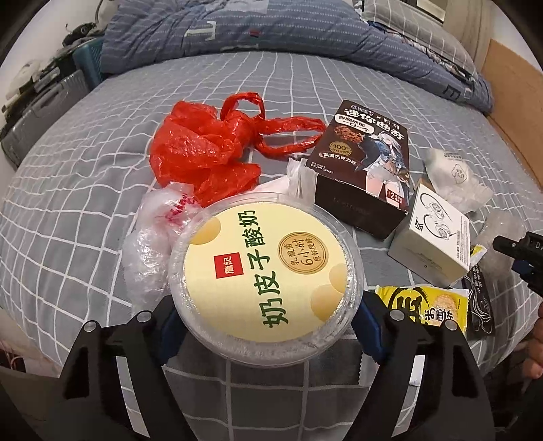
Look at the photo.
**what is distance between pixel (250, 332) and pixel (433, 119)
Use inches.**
24.3 in

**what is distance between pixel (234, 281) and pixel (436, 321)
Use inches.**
6.1 in

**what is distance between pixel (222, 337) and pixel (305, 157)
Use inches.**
7.8 in

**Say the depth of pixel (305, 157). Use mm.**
218 mm

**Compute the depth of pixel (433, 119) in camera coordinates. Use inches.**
14.6 in

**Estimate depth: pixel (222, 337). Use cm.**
6.9 cm

